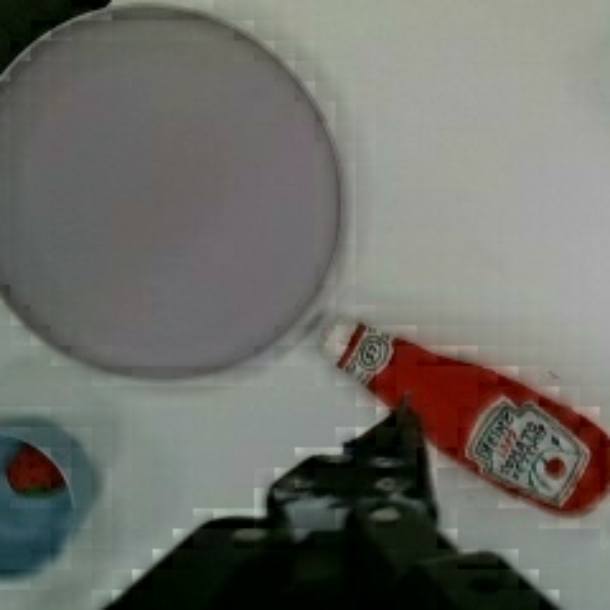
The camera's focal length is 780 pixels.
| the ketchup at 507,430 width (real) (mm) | 58 |
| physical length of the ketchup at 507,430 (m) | 0.205 |
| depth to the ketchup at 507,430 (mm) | 509 |
